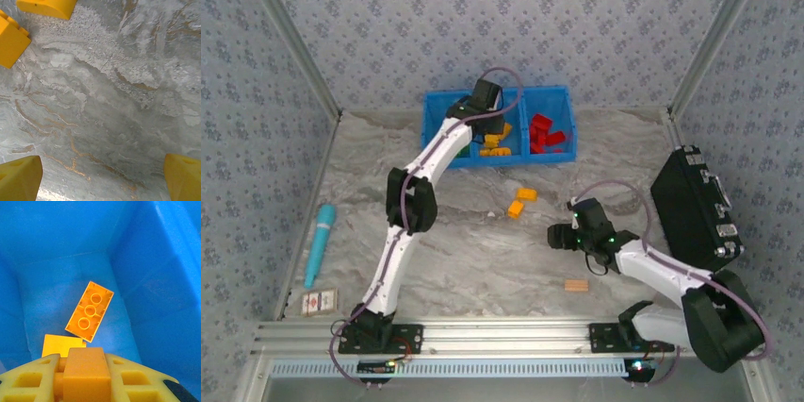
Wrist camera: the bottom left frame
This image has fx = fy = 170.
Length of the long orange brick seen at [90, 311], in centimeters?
6.1 centimeters
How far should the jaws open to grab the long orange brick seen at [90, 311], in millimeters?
30 millimeters
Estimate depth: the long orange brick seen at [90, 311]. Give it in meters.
0.180 meters
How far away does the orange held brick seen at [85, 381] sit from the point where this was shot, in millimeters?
62 millimeters
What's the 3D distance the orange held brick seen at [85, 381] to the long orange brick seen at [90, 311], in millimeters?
119 millimeters
